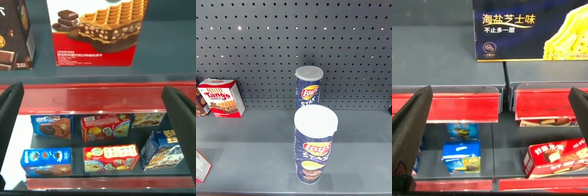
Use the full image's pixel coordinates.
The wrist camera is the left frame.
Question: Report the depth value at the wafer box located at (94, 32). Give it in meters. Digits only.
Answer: 0.183

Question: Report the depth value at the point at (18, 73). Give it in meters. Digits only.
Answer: 0.205

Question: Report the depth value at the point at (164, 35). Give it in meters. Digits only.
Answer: 0.271

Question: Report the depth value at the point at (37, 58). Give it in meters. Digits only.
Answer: 0.221

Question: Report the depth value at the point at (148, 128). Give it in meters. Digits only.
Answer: 0.593

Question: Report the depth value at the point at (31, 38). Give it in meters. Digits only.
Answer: 0.210

